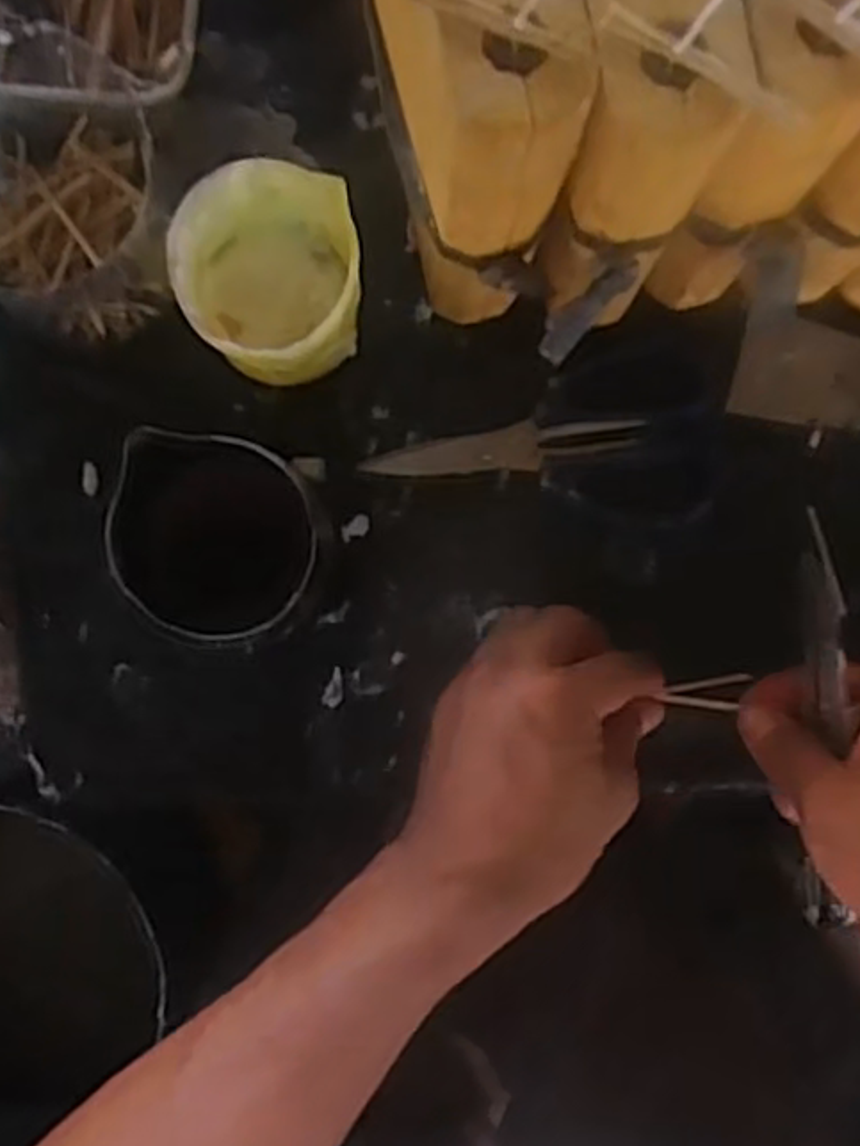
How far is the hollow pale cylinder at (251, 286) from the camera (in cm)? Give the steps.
Edges: (265, 157), (266, 385)
Real span: about 9.8 cm
Span in the image = sqrt((266 - 265)^2 + (385 - 157)^2) = 228 px
Focal length: about 1110 px
Distance = focal length * real span / span in the image = 1110 * 9.8 / 228 = 47.7 cm
